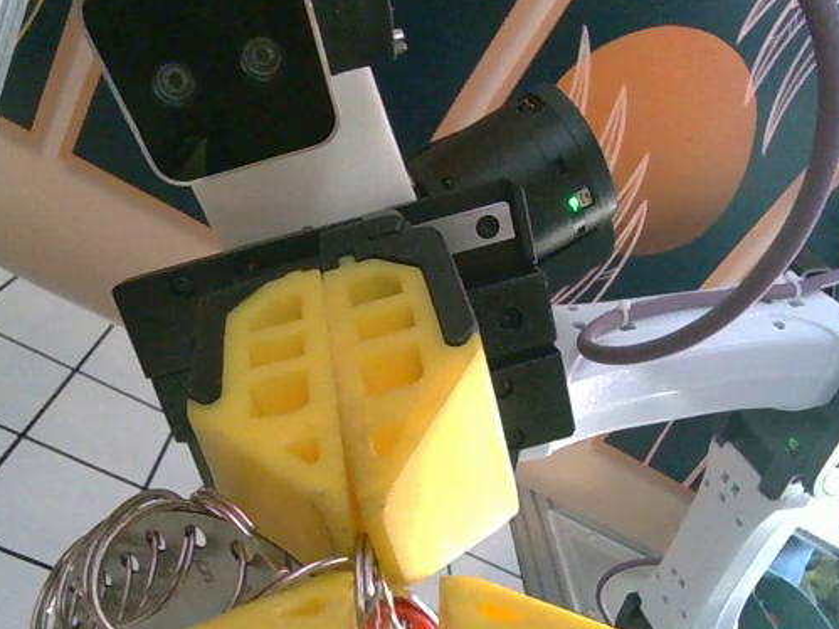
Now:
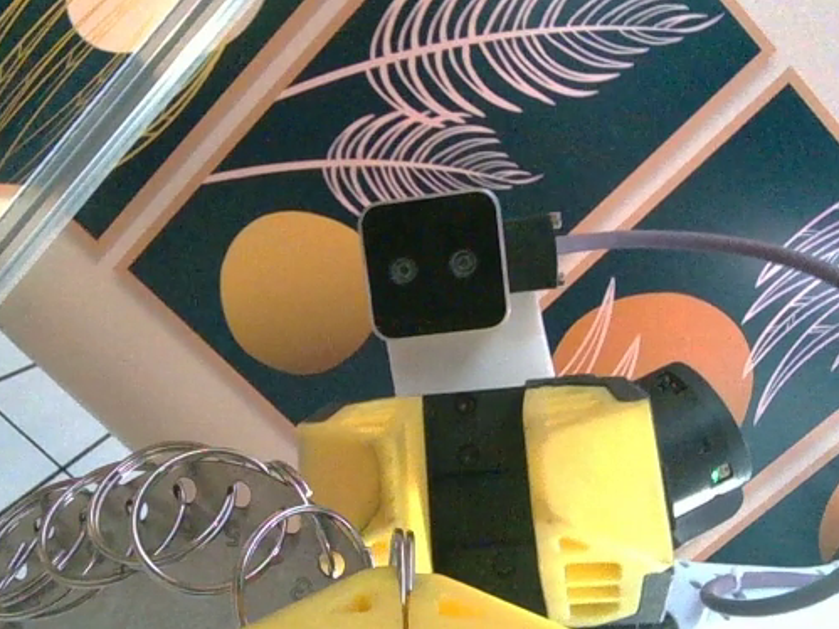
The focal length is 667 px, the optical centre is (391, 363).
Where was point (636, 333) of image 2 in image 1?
[621, 85]
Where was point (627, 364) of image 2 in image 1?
[617, 121]
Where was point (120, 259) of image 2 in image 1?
[61, 145]
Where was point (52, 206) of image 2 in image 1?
out of view
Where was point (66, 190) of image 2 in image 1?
out of view
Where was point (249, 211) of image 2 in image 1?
hidden
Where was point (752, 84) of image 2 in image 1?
out of view
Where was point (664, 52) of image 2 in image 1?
out of view
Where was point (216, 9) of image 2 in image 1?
out of view
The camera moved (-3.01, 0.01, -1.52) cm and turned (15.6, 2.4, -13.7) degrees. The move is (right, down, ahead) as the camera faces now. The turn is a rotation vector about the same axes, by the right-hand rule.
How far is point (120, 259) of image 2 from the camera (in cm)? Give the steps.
Match in image 1: (61, 145)
Lens distortion: small
With the camera's turn undone = (61, 145) rotated by (-15.6, -2.4, 13.7) degrees = (86, 259)
Shift in x = 86 - 120 = -34 px
Pixels from centre = 86 - 391 = -305 px
Depth = (focal length × move right - pixels from centre × move ahead) / shift = (667 × (-3.01) - (-305) × (-1.52)) / (-34) = (-2007.67 - 463.6) / (-34) = -2471.27 / (-34) = 72.7 cm
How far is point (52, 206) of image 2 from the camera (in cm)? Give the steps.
Match in image 1: out of view, so can't triangulate
Depth by eye ≈ 68.1 cm
